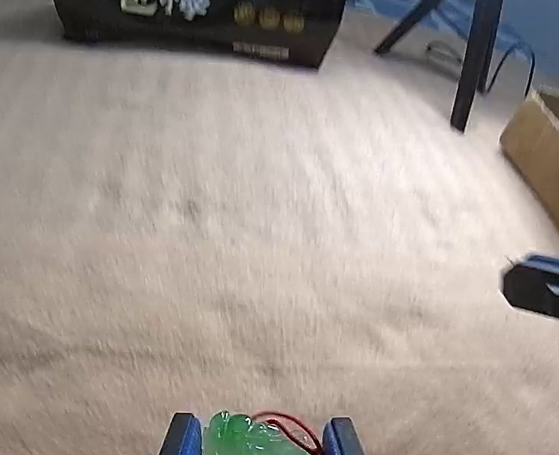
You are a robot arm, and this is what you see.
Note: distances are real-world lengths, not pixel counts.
**Question:** Any idea how far point (144, 403) is from point (243, 47)?
**Answer:** Approx. 0.305 m.

**Question:** Please tell me the depth of point (144, 403) as seen from the camera.
**Answer:** Approx. 0.171 m.

**Question:** Which is at a greater distance from the camera, point (272, 453) or point (76, 55)?
**Answer:** Point (76, 55).

**Question:** Is it point (15, 162) or point (243, 47) that's farther from the camera?
**Answer:** Point (243, 47).

**Question:** Depth estimate for point (538, 204), please.
**Answer:** Approx. 0.348 m.

**Question:** is the camera less than 0.18 m away from point (534, 140)
Answer yes or no.
**Answer:** No.

**Question:** how far is point (76, 55) from point (15, 162) in real life
**Answer:** Approx. 0.139 m.

